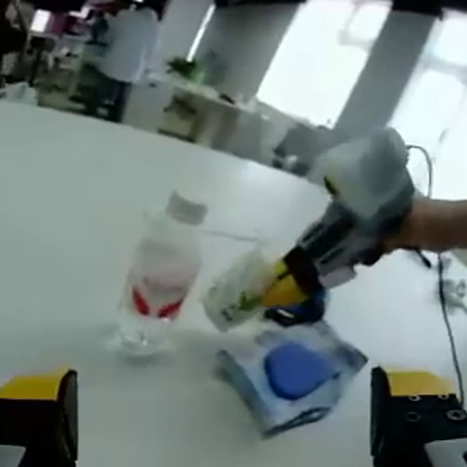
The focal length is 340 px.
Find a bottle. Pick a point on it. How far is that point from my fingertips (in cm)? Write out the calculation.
Where the fingertips would meet: at (204, 361), depth ≈ 12.4 cm
Bottle: at (167, 260), depth ≈ 26.9 cm
Forward = object depth − fingertip depth = 26.9 − 12.4 = 14.5 cm
Right of the fingertips ≈ -3.3 cm
Down from the fingertips ≈ -2.8 cm
Straight-line distance = √(forward² + right² + down²) = √(14.5² + (-3.3)² + (-2.8)²) = 15.1 cm
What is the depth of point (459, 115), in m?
2.044
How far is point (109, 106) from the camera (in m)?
2.712
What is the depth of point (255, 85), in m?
4.442
